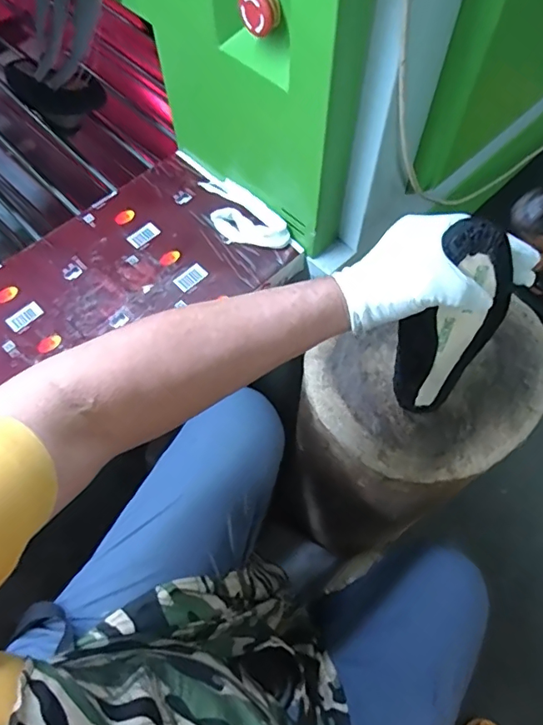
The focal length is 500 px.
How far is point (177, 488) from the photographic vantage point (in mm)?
548

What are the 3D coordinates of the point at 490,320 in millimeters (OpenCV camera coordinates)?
(199, -38, 457)

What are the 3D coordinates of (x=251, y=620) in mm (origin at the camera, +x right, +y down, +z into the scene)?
(-23, 293, 570)

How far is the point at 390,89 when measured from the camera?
447 mm

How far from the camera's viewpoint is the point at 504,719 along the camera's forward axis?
107.2 centimetres

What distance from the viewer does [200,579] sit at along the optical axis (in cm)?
52.9

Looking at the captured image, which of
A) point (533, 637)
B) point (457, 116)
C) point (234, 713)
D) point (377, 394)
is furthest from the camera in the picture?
point (533, 637)

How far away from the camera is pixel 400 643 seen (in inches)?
22.04

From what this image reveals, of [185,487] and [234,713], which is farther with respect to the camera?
[185,487]

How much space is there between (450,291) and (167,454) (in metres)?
0.365

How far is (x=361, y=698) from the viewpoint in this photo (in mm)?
521

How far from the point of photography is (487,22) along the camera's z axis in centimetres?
43.3

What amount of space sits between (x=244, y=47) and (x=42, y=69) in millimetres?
437

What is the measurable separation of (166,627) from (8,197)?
3.404 feet

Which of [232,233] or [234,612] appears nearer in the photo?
[234,612]

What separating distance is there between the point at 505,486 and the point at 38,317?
1124 millimetres

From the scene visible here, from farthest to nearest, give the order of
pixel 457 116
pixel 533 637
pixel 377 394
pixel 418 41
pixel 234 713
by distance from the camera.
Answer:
1. pixel 533 637
2. pixel 377 394
3. pixel 457 116
4. pixel 418 41
5. pixel 234 713

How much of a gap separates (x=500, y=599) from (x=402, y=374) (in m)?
0.899

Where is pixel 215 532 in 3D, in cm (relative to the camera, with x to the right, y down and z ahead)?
(-6.0, 18.2, 53.8)

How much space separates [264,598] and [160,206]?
524mm

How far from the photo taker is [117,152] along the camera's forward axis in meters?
1.120

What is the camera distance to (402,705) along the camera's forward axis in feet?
1.714

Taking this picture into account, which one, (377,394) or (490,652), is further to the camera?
(490,652)
